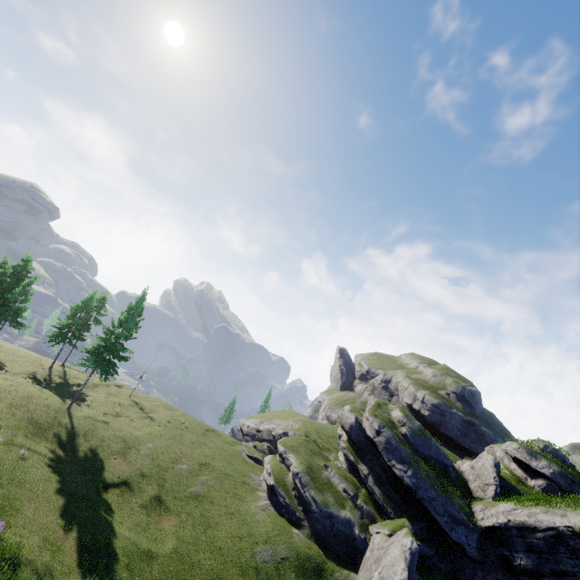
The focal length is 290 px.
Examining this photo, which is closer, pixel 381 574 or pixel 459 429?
pixel 381 574

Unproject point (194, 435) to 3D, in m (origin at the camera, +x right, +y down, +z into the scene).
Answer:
(-14.06, 21.39, 42.66)

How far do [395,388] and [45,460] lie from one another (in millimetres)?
58137

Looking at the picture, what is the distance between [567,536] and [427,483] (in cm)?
1017

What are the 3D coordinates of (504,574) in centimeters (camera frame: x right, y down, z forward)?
(1811, 2400, 2450)

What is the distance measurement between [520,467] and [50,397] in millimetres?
52758

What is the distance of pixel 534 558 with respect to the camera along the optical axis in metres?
23.0

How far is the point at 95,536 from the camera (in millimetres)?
19438

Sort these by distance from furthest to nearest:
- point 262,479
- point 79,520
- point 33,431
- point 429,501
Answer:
point 262,479 → point 429,501 → point 33,431 → point 79,520

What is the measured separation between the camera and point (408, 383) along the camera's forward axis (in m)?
58.6

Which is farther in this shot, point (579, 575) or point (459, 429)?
point (459, 429)

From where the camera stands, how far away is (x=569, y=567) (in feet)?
70.3

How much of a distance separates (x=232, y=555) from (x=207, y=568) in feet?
8.24

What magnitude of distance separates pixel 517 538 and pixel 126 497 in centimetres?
3346

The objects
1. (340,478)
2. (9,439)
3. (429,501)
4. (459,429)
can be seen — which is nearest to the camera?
(9,439)

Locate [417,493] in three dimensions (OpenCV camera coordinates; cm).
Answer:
(1251, 1999, 2850)

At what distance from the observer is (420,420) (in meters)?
54.2

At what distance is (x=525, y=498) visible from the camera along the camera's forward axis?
2608 cm

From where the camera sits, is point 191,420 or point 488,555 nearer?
point 488,555

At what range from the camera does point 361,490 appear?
32781mm

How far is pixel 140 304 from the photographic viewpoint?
34594 mm

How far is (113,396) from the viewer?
4522 centimetres

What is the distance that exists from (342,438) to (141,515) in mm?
24633
